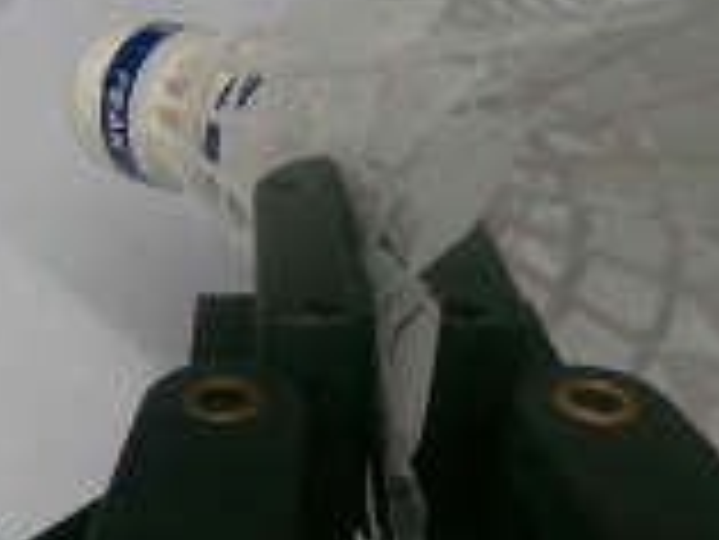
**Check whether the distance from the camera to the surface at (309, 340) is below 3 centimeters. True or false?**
false

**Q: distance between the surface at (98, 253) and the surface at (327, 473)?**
Roughly 12.0 centimeters in a straight line.

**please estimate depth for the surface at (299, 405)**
It's about 7.3 centimeters away.

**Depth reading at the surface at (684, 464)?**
That's 6.9 centimeters.

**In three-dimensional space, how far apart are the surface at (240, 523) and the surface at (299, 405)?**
They're about 1.3 centimeters apart.

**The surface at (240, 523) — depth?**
It's roughly 6.1 centimeters from the lens.

